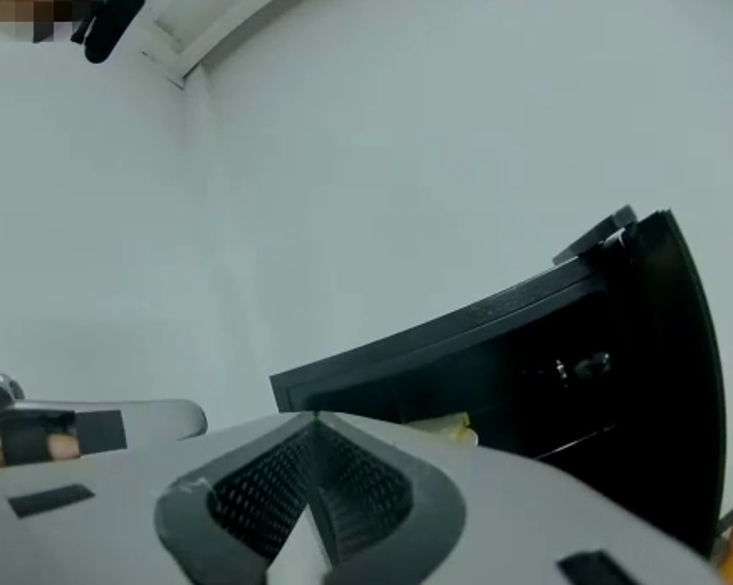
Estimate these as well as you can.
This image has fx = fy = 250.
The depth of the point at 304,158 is 69.2 centimetres.
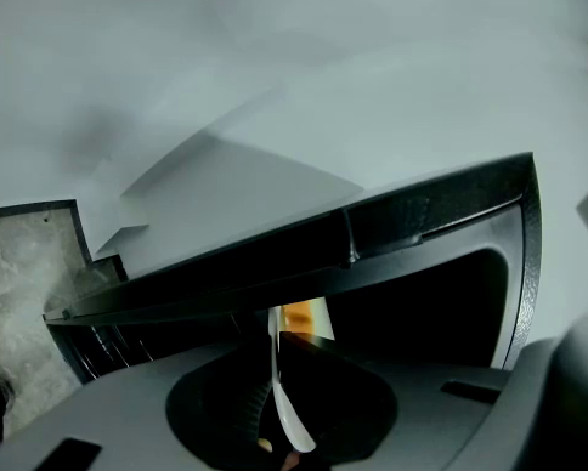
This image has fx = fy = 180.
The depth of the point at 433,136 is 32.5 centimetres.
